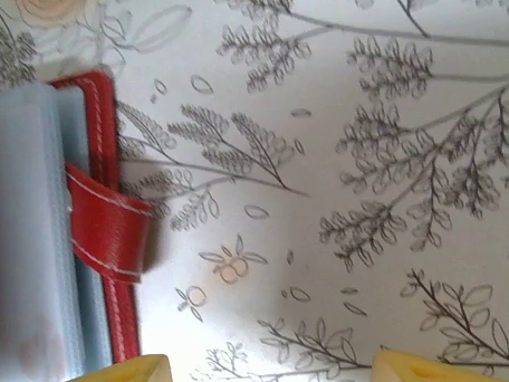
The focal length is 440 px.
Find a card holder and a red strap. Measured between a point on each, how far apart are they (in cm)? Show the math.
Card holder: at (26, 276), depth ~ 11.8 cm
Red strap: at (111, 220), depth ~ 11.1 cm
Difference in the image plane ~ 3.0 cm
Depth difference = 11.8 - 11.1 = 0.7 cm
Straight-line distance = sqrt(difference in the image plane**2 + depth difference**2) = sqrt(3.0**2 + 0.7**2) = 3.1 cm
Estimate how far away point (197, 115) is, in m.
0.117
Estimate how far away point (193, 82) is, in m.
0.117
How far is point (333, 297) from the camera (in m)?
0.106
